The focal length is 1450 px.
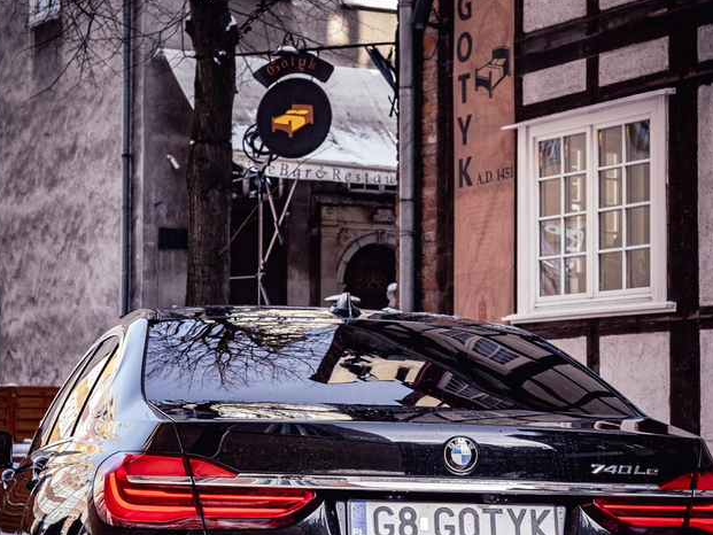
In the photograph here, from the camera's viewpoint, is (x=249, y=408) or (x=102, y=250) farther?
(x=102, y=250)

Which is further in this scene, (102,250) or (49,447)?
(102,250)

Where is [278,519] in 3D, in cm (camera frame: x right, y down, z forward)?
(-19, 61, 350)

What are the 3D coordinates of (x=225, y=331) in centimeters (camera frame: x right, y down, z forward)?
(-40, 20, 448)

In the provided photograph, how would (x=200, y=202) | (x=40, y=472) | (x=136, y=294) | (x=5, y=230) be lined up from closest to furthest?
1. (x=40, y=472)
2. (x=200, y=202)
3. (x=136, y=294)
4. (x=5, y=230)

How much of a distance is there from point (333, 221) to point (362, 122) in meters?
2.45

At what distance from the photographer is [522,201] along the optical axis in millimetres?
12925

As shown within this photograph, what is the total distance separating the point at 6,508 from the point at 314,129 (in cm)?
1410

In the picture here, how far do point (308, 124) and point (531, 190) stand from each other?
6.94m

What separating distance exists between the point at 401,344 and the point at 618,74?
7.75 m

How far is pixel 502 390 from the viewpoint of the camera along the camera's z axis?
4.26 metres

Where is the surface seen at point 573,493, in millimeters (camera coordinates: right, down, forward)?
(547, 568, 3642)

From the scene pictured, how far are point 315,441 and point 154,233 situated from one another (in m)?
19.3

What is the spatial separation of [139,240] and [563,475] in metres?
19.4

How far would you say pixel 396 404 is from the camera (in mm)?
3912

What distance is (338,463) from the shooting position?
3558 millimetres

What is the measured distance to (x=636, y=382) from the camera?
11.3 m

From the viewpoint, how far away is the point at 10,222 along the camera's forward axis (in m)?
27.1

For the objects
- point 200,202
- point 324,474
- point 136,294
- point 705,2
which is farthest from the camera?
point 136,294

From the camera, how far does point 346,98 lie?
76.5 ft

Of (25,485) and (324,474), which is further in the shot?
(25,485)

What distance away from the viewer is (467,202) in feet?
45.1

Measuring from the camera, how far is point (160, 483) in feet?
11.6
